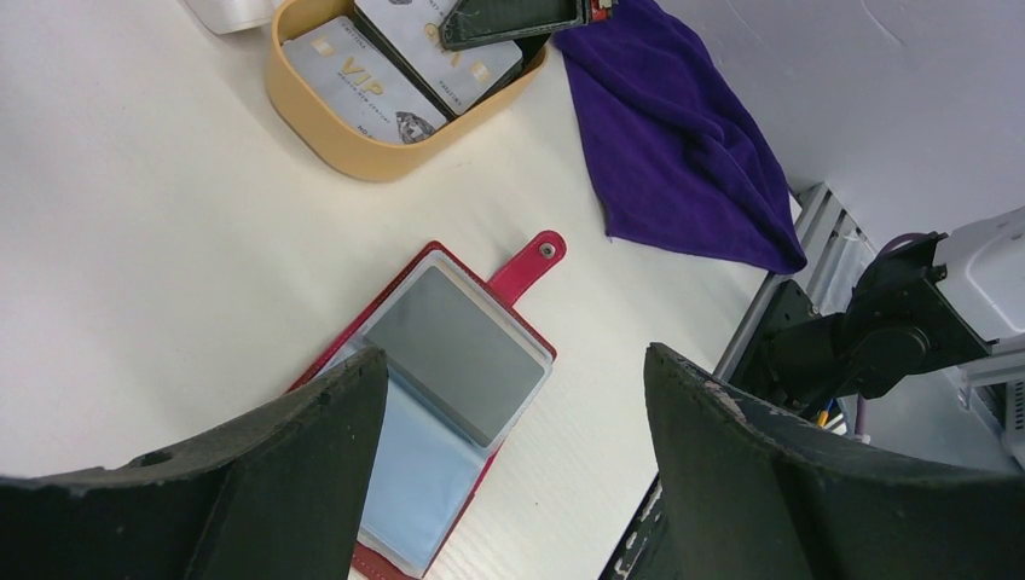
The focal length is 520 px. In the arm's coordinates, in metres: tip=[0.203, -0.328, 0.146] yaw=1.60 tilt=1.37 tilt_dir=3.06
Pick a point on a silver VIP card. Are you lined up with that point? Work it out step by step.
Silver VIP card: at (347, 71)
Where the gripper would land if it went straight down: (379, 438)
Offset right in the picture ≈ -0.052 m
Offset up in the picture ≈ 0.187 m
Picture right, in the arm's axes = (cos(yaw), sin(yaw)) = (cos(1.60), sin(1.60)) = (-0.029, 1.000)
Picture up, in the arm's axes = (-sin(yaw), cos(yaw)) = (-1.000, -0.029)
Move = offset right · picture right + offset up · picture up = -0.052 · (-0.029, 1.000) + 0.187 · (-1.000, -0.029) = (-0.185, -0.057) m
Goal = tip + move = (0.203, -0.328) + (-0.185, -0.057) = (0.018, -0.385) m
Distance to move = √((-0.185)² + (-0.057)²) = 0.194 m
Lined up (within 0.02 m)? 0.194 ≥ 0.02, so no
